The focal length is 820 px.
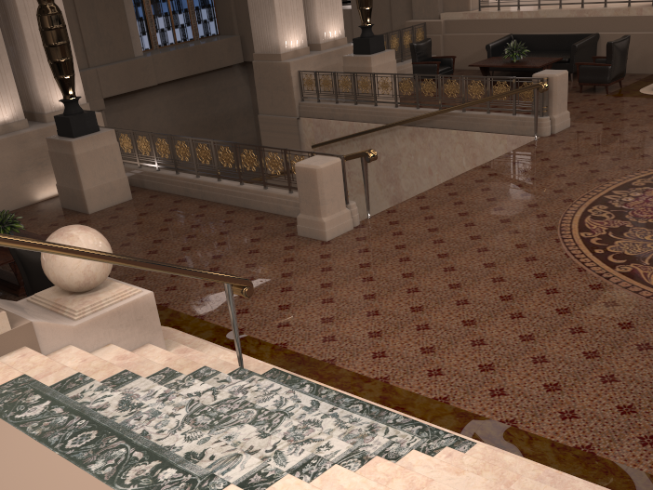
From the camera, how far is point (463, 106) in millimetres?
12639

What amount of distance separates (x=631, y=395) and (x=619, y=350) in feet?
2.17

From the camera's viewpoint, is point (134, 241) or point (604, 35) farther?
point (604, 35)

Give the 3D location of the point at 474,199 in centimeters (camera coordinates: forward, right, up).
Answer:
(981, 174, 52)

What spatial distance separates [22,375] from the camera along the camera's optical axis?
4570 mm

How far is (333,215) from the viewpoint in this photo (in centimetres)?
905

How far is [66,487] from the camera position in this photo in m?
3.48

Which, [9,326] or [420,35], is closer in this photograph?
[9,326]

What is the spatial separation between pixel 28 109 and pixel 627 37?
966cm

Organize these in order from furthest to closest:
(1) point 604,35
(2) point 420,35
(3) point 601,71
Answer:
(2) point 420,35 → (1) point 604,35 → (3) point 601,71

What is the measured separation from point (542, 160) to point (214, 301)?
17.5ft

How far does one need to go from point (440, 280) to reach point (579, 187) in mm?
3015

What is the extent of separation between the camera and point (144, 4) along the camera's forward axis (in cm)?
2161

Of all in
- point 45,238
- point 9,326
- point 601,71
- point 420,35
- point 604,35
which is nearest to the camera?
point 9,326

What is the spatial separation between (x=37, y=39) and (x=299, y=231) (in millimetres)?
5298

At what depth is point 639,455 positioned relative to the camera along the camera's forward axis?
15.9 feet

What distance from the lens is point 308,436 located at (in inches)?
172

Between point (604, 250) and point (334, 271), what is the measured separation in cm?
259

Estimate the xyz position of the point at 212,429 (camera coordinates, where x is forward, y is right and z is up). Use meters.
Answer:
(4.31, -0.61, -0.98)

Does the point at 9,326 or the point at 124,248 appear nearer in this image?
the point at 9,326

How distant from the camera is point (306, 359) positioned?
6462mm

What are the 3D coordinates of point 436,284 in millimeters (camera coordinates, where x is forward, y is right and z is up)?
(7576, 1013, -370)

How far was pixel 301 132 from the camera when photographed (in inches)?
610
